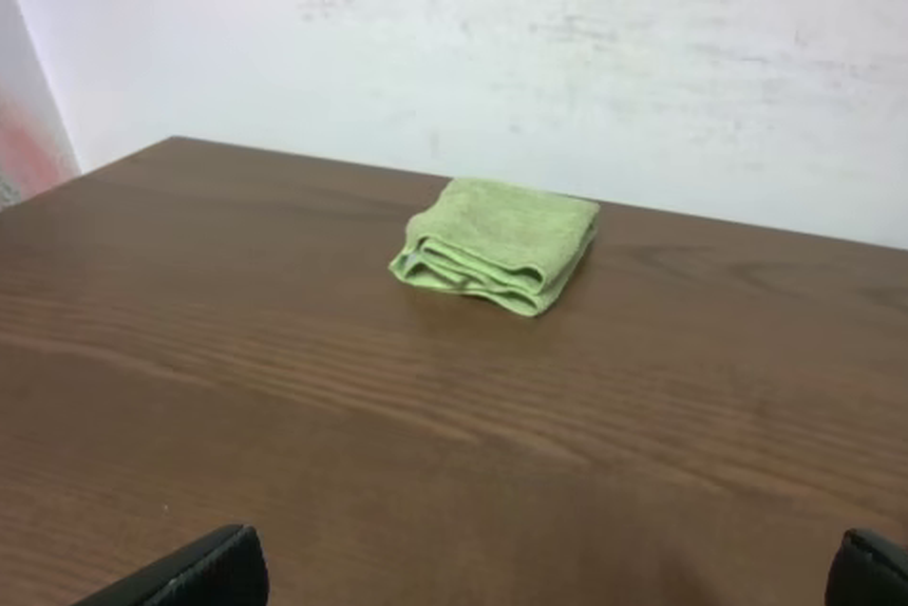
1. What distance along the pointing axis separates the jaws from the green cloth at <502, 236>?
Approx. 38.6cm.
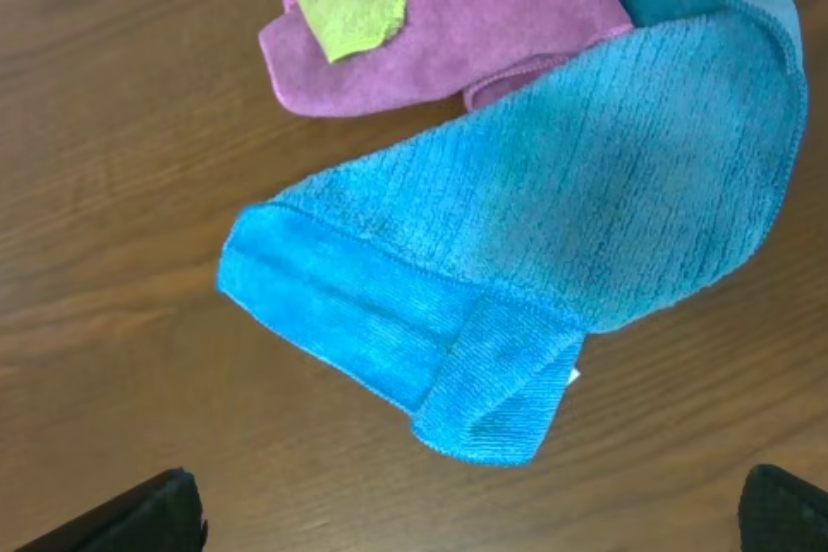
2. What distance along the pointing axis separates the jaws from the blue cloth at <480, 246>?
Approx. 18.3cm.
